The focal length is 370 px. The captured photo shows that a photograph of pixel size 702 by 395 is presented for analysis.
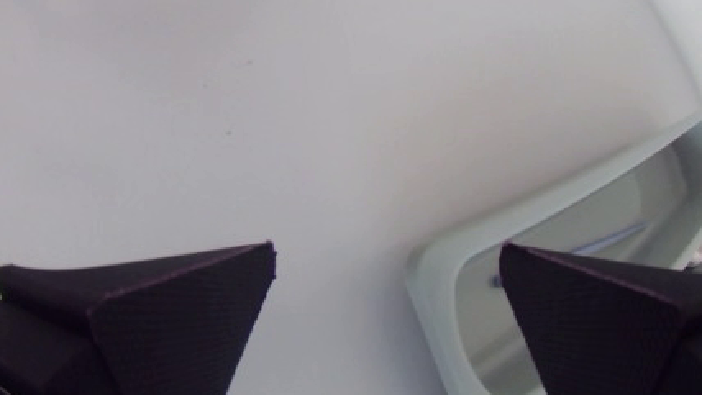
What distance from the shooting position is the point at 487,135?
0.203 meters

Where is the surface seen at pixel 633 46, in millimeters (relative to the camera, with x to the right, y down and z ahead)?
(323, -167, 312)

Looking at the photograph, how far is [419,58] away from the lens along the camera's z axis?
20.0 centimetres

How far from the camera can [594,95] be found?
25.3 cm

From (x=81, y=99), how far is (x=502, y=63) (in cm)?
24.9

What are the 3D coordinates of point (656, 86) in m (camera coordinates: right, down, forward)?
(0.353, -0.121, 0.311)

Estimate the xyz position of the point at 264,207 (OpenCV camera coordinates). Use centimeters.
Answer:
(-3.7, 0.5, 15.7)

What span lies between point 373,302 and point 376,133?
3.18 inches

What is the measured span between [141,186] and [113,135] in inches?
1.09

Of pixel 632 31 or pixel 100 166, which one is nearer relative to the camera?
pixel 100 166

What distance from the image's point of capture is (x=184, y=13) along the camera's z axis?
162 millimetres

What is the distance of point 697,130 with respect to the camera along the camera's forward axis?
0.787 ft

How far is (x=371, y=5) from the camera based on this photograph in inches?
7.81

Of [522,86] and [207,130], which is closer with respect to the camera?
[207,130]

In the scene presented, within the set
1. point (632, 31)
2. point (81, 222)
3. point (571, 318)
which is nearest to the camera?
point (571, 318)

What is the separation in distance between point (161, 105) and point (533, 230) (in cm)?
20.6

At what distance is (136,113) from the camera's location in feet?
0.480

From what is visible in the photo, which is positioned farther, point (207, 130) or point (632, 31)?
point (632, 31)

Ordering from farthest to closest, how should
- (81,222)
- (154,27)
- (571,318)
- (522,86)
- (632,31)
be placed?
(632,31), (522,86), (154,27), (81,222), (571,318)

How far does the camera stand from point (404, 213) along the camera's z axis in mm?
176

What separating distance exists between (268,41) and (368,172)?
0.083 m

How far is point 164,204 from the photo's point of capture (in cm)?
14.4

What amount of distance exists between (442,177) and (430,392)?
0.109 metres
